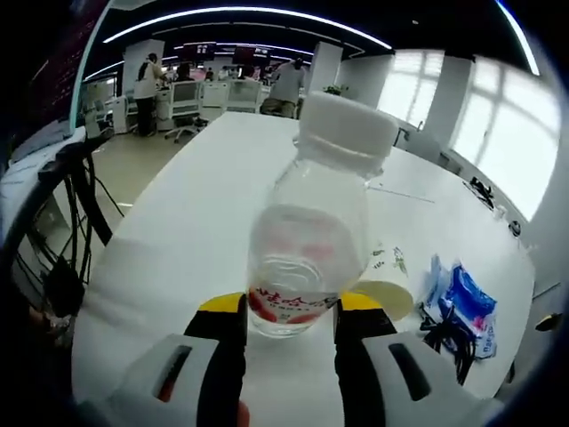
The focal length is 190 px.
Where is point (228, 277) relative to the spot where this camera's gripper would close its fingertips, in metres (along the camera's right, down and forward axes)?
(-0.063, 0.019, 0.060)

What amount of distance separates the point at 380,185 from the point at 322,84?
5.88 meters

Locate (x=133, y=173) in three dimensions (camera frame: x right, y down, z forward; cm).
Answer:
(-172.6, -41.9, 150.7)

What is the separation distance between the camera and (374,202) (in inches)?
14.52

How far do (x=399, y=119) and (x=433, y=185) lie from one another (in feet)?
11.88

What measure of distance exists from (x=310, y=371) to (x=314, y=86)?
6.22m

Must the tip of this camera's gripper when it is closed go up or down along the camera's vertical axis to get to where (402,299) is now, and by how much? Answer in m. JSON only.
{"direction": "down", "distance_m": 0.028}

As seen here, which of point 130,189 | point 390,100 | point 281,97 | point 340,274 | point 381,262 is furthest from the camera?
point 390,100

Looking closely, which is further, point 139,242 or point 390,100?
point 390,100

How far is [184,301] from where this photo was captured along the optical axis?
149mm

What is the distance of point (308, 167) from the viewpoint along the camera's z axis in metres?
0.06

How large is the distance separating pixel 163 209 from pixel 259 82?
2652 mm

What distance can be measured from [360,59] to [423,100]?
132.14 inches

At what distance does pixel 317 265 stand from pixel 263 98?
309.3cm

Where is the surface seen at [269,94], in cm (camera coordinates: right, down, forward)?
(-29.9, -174.4, 239.6)

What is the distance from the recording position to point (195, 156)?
1.252 feet

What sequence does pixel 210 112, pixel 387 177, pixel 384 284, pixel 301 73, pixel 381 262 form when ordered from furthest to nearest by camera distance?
pixel 210 112, pixel 301 73, pixel 387 177, pixel 381 262, pixel 384 284

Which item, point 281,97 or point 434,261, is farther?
point 281,97

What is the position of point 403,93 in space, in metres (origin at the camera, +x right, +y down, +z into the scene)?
(2.454, -2.555, 2.909)

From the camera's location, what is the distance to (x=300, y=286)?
0.07 meters

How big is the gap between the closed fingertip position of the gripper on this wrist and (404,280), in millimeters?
107

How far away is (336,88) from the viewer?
3.13 metres

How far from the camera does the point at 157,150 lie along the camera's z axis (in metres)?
1.99

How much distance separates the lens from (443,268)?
22.0 cm

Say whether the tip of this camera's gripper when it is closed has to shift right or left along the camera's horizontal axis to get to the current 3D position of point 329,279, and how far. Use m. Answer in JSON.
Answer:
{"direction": "right", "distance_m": 0.018}

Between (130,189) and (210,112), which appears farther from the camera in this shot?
(210,112)

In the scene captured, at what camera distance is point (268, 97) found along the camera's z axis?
2.44 meters
